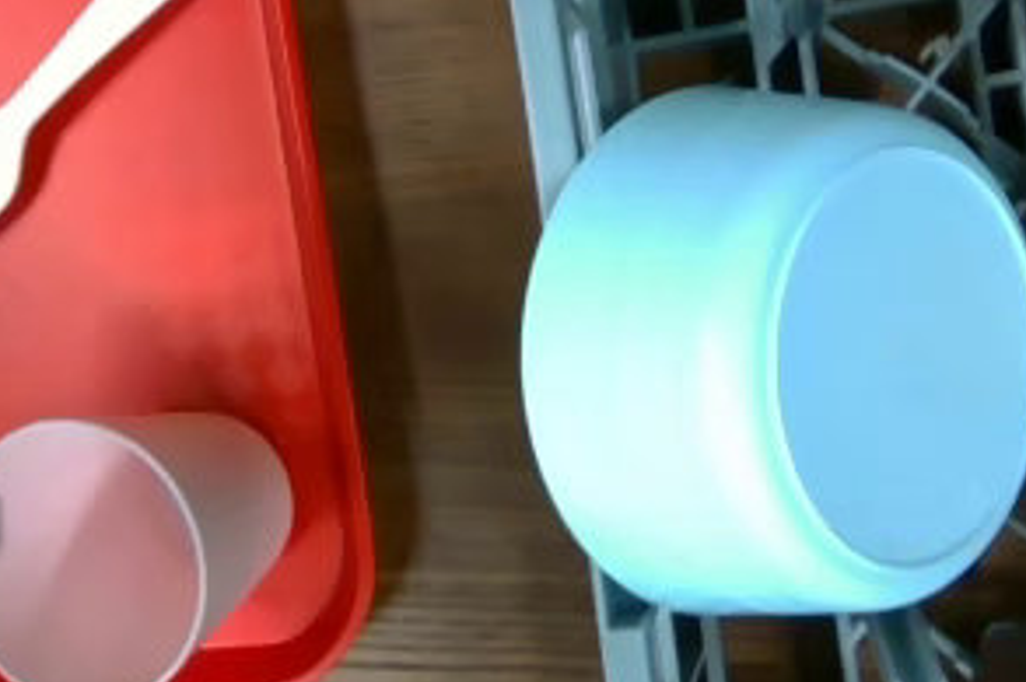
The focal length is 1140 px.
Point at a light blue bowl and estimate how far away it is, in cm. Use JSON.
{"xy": [786, 313], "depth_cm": 19.7}
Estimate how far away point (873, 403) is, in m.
0.208
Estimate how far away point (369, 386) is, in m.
0.357
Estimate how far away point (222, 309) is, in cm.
36.9
